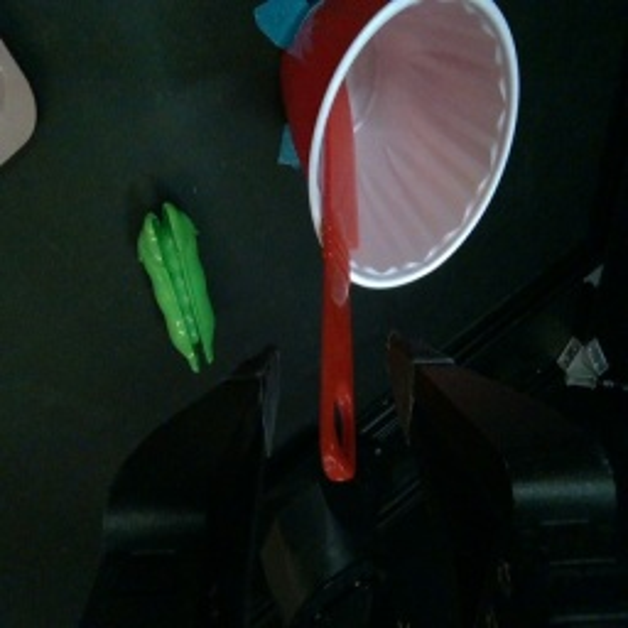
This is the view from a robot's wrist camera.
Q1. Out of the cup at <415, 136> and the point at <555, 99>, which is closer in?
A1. The cup at <415, 136>

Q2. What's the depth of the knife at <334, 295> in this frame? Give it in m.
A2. About 0.156 m

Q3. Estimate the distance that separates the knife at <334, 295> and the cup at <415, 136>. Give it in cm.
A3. About 12.0 cm

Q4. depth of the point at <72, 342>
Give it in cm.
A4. About 25.8 cm

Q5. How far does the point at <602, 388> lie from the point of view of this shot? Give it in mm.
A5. About 547 mm

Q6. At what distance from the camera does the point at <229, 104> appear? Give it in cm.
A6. About 23.2 cm

